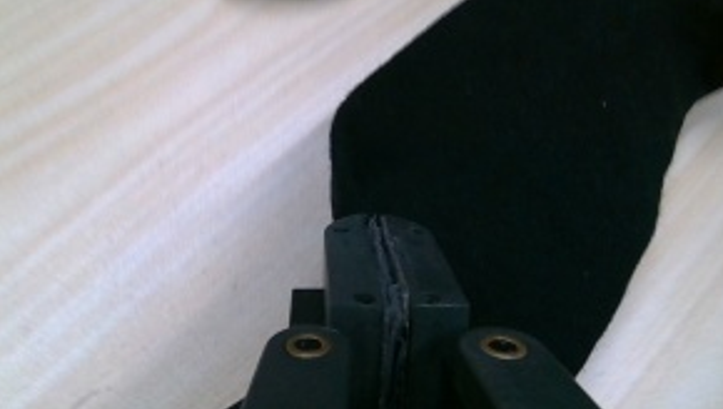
Question: Need depth of the spot at pixel (x=512, y=163) from the camera.
Answer: 17.9 cm

Question: Need depth of the spot at pixel (x=646, y=86) from the camera.
Answer: 19.7 cm

Question: Need depth of the spot at pixel (x=218, y=340) from the camera.
Answer: 14.7 cm

Question: Need depth of the spot at pixel (x=612, y=347) from the camera.
Answer: 16.1 cm

Question: Need depth of the spot at pixel (x=661, y=360) from the camera.
Answer: 16.1 cm

